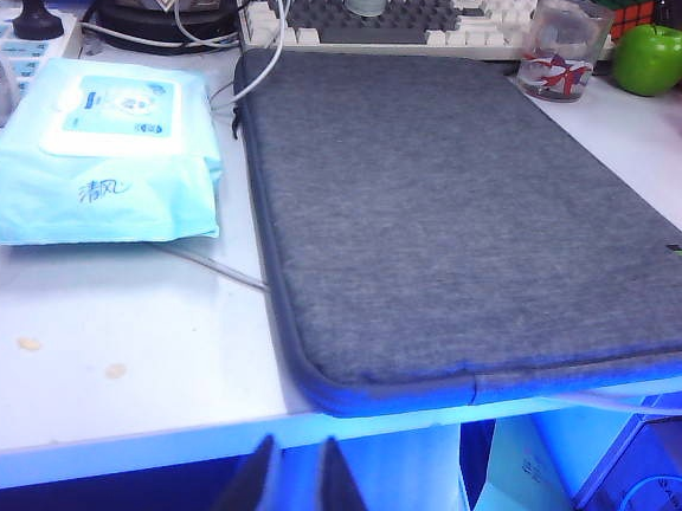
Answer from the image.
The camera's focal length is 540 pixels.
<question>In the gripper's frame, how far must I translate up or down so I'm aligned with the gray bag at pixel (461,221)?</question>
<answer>77 millimetres down</answer>
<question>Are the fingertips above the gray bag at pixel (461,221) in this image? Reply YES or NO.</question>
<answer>NO</answer>
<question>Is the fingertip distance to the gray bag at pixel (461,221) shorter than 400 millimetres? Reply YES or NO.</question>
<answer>YES</answer>
